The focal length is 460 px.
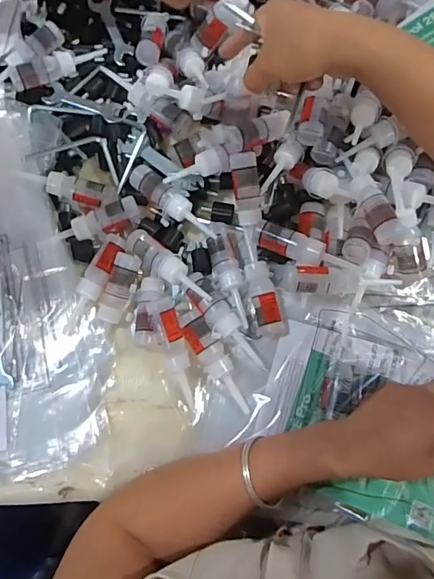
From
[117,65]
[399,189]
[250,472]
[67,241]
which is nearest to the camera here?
[250,472]

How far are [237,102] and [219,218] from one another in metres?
0.116

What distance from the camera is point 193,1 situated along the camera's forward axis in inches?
20.10

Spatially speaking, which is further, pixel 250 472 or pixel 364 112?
pixel 364 112

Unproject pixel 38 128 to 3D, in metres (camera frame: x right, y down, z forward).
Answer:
(-0.196, -0.176, 0.505)

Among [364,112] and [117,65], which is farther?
[117,65]

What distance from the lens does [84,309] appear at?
1.544 feet

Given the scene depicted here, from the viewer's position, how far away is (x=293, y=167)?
481 mm

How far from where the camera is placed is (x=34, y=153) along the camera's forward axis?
1.609 feet

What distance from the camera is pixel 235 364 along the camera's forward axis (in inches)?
18.30

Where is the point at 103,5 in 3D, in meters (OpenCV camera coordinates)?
(-0.134, -0.337, 0.545)

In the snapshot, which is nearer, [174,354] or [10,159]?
[174,354]

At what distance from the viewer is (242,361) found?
1.519ft

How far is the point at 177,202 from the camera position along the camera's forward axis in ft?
1.515

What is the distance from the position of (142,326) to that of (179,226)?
0.113 metres

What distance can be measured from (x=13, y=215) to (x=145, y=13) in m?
0.275

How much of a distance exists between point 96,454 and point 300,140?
1.208ft

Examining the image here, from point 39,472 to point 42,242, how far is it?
0.756ft

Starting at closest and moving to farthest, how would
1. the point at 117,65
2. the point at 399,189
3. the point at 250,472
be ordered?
1. the point at 250,472
2. the point at 399,189
3. the point at 117,65

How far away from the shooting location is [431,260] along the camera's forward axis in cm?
46.9

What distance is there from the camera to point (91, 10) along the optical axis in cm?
54.9

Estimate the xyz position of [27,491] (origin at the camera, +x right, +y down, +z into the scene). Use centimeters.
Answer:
(-18.4, 19.6, 44.6)

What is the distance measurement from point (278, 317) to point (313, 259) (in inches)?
2.62
